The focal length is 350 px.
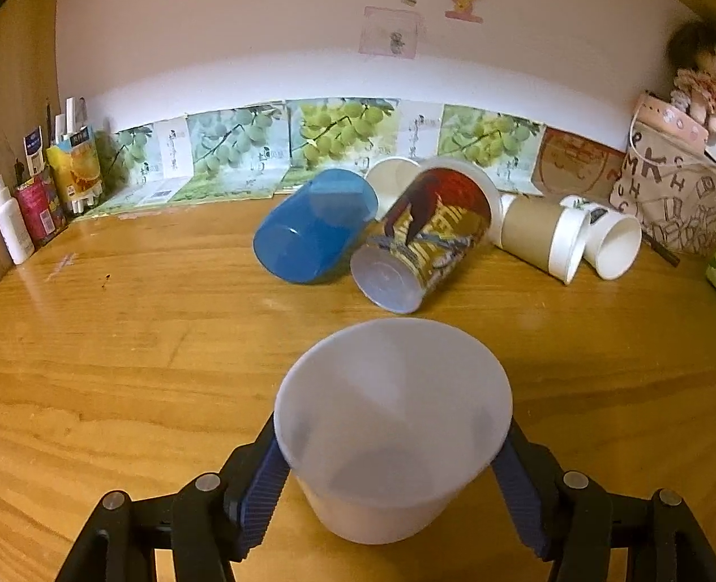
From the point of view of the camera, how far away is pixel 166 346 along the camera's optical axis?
0.22m

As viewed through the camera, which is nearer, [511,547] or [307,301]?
[511,547]

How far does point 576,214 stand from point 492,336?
133mm

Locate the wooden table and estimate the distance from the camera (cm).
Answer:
(104, 340), 22.0 cm

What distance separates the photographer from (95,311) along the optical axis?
0.809 feet

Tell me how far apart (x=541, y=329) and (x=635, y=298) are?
5.91 inches

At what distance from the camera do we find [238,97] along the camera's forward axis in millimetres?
414

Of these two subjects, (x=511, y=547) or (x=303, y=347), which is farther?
(x=303, y=347)

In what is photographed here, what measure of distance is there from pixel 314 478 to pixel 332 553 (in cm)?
8.8

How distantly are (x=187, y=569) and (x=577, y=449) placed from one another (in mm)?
202

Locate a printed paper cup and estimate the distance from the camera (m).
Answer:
(421, 238), 0.217 m

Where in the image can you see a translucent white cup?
(392, 424)

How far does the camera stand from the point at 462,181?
24.9 centimetres

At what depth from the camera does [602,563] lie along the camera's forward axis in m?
0.04

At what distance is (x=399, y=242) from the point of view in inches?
8.39

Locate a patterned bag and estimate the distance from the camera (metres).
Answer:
[676, 198], 0.324 metres

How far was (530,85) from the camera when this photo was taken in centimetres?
38.8

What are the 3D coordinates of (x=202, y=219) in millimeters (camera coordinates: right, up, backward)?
(-177, 83, -364)

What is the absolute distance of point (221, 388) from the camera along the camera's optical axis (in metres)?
0.19

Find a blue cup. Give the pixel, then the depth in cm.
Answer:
(313,227), 24.7 cm

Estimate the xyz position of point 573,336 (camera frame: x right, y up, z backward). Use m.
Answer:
(0.166, -0.033, -0.231)

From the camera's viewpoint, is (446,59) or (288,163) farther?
(288,163)
